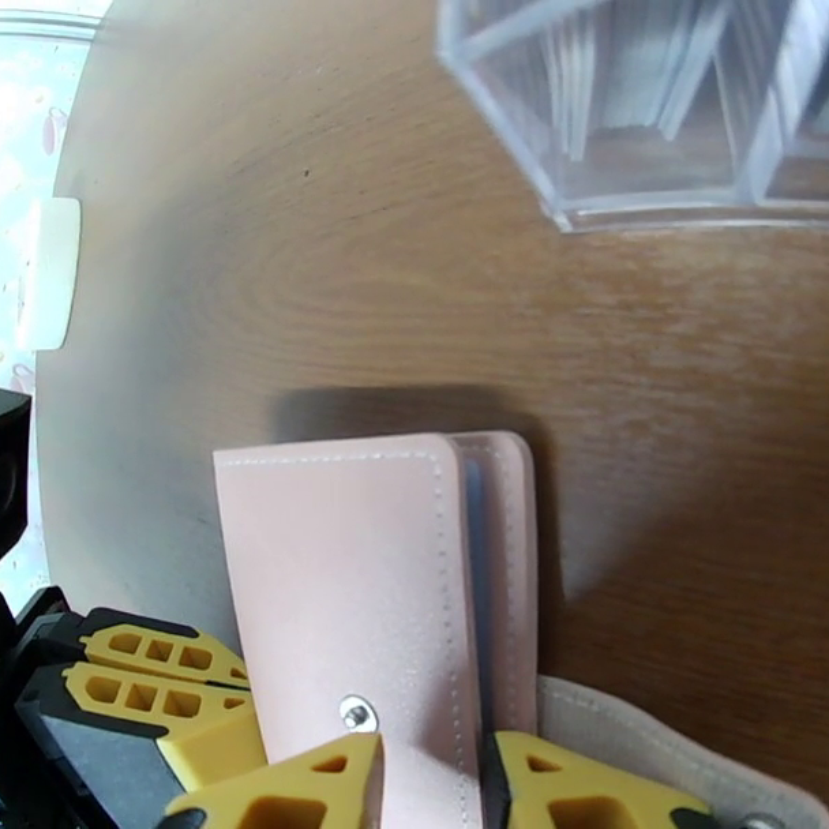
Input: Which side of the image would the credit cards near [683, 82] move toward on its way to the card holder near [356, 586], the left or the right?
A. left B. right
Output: A
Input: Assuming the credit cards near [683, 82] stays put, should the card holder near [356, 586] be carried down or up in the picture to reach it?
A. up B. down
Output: A
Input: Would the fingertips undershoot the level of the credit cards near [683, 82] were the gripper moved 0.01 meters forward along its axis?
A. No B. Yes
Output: B
